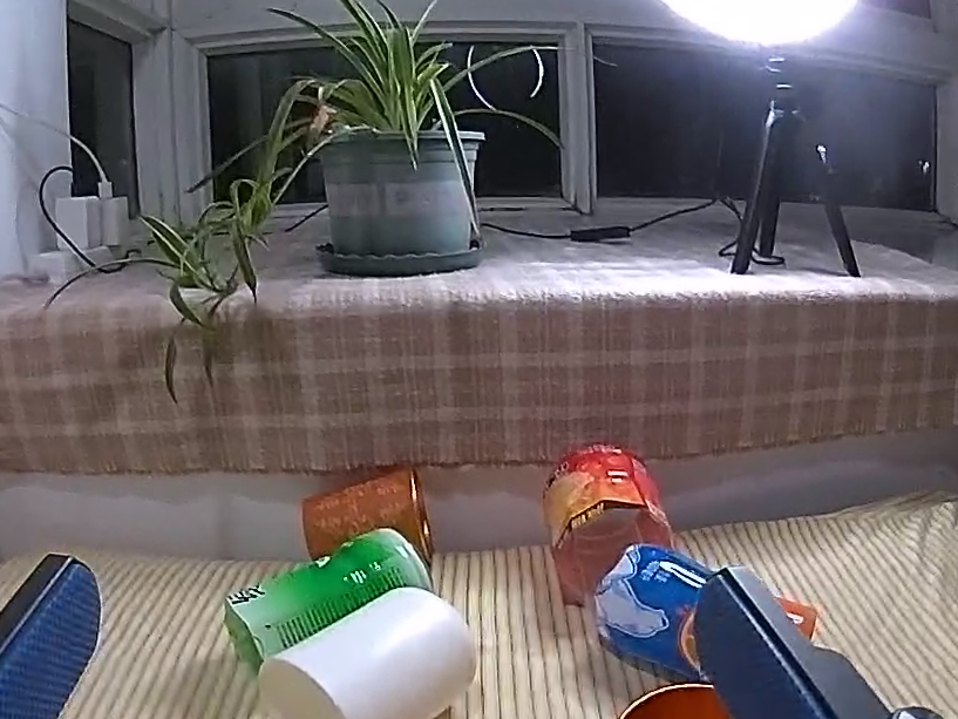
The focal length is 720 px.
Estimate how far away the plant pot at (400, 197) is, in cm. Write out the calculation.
Physical size ≈ 12.0 cm
Opposite edges: (326, 208), (468, 194)
Size in pixels = √((468 - 326)² + (208 - 194)²) = 143 px
Distance = focal length × physical size / size in pixels = 720 × 12.0 / 143 = 60.4 cm
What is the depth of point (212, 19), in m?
1.11
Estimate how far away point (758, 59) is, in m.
1.16
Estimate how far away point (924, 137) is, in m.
1.19
